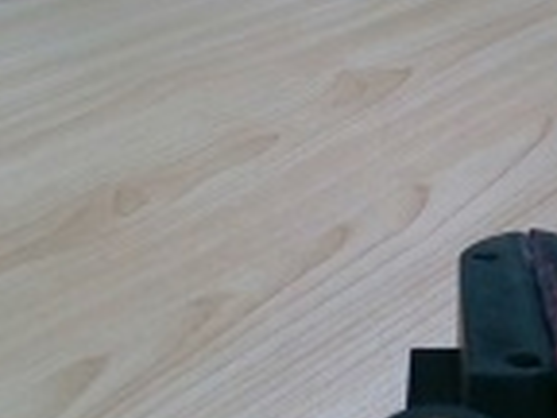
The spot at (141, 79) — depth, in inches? 13.9 inches from the camera.
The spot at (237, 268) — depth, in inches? 10.4 inches from the camera.
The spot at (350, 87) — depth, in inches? 13.3 inches from the camera.
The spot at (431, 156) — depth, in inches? 11.7 inches from the camera.
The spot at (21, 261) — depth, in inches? 10.8 inches from the camera.
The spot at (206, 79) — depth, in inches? 13.7 inches from the camera.
